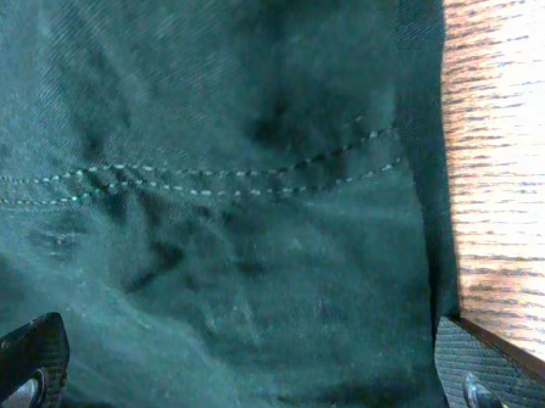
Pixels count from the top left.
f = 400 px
Needed: the hand-frame displacement taking the fingertips to the black garment at pixel (x=144, y=155). In inches, please. Answer: 1.3 inches left, 1.3 inches up and 1.3 inches forward
